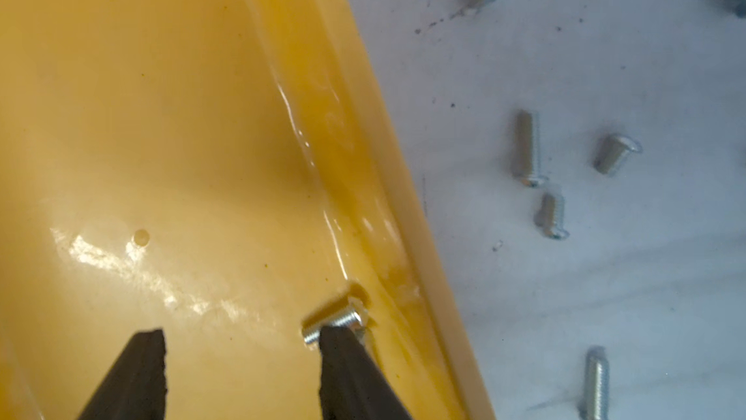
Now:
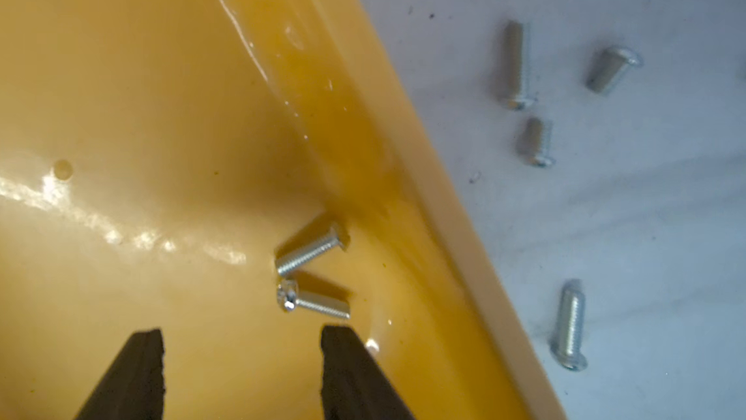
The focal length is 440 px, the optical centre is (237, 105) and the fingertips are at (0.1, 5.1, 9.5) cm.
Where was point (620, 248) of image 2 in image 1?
[638, 319]
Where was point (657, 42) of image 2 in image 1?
[656, 130]
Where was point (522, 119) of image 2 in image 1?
[538, 195]
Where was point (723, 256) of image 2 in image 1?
[742, 331]
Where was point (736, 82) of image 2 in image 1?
[735, 168]
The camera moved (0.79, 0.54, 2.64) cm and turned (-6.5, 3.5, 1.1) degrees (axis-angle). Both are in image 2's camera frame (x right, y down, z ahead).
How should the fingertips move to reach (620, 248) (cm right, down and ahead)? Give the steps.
Same point in image 1: (638, 319)
Lens distortion: small
Without the rotation = (638, 319) rotated by (6.5, -3.5, -1.1) degrees = (579, 245)
Shift in x = 579 - 620 = -41 px
Pixels from centre = 579 - 237 = 342 px
Depth = (focal length * move right - pixels from centre * move ahead) / shift = (440 * 0.79 - 342 * 2.64) / (-41) = (347.6 - 902.88) / (-41) = -555.28 / (-41) = 13.5 cm
Right of the camera ~ 11.8 cm
Down from the camera ~ 4.1 cm
From the fingertips = (right, down, depth) - fingertips = (11.8, 4.1, 13.5) - (0.1, 5.1, 9.5) = (11.7, -1.0, 4.0) cm
Would closing now pinch that exact spot? no
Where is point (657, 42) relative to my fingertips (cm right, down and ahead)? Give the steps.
Same point in image 1: (656, 130)
Lens distortion: small
Without the rotation = (656, 130) rotated by (6.5, -3.5, -1.1) degrees = (608, 73)
Shift in x = 608 - 657 = -49 px
Pixels from centre = 608 - 237 = 371 px
Depth = (focal length * move right - pixels from centre * move ahead) / shift = (440 * 0.79 - 371 * 2.64) / (-49) = (347.6 - 979.44) / (-49) = -631.84 / (-49) = 12.9 cm
Right of the camera ~ 12.4 cm
Down from the camera ~ -1.7 cm
From the fingertips = (right, down, depth) - fingertips = (12.4, -1.7, 12.9) - (0.1, 5.1, 9.5) = (12.3, -6.8, 3.4) cm
Would closing now pinch that exact spot? no
